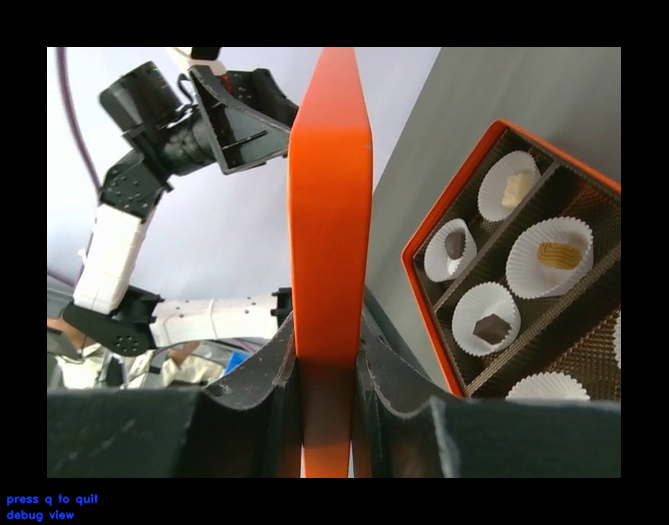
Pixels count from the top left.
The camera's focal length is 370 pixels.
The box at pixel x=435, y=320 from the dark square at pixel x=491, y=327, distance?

64 millimeters.

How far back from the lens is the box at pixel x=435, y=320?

397 millimeters.

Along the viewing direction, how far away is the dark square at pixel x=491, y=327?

347 millimeters.

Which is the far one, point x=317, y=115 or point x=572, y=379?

Point x=572, y=379.

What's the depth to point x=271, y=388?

75 millimeters.

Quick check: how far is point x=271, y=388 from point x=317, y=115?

56 millimeters.

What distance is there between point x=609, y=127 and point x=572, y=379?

232 millimeters.

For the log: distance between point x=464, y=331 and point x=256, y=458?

350 millimeters.

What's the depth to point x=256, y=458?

60 millimeters.

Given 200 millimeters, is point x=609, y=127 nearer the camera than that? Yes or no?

No.

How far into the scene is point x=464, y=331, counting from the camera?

376 millimeters.

